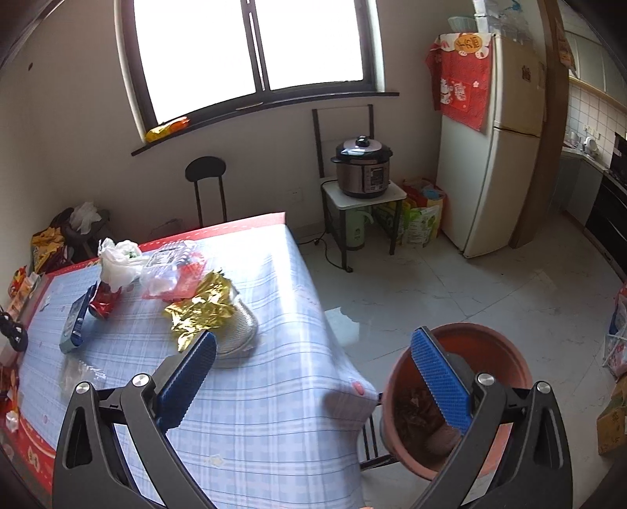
Looking at this photo, what's the depth of the cooker at pixel (363,166)?
[A] 209.6 cm
[B] 101.9 cm
Answer:
B
Looking at this photo, what's the depth of the brown bucket at pixel (506,352)?
[A] 28.1 cm
[B] 52.6 cm
[C] 98.4 cm
Answer:
A
Looking at this photo, what's the depth of the tall fridge at pixel (498,157)?
[A] 24.6 cm
[B] 45.5 cm
[C] 84.3 cm
Answer:
C
Looking at this photo, what's the depth of the point at (387,87)?
[A] 57.7 cm
[B] 110.4 cm
Answer:
B
Looking at this photo, what's the depth of the point at (397,87)?
[A] 109.9 cm
[B] 154.4 cm
Answer:
A
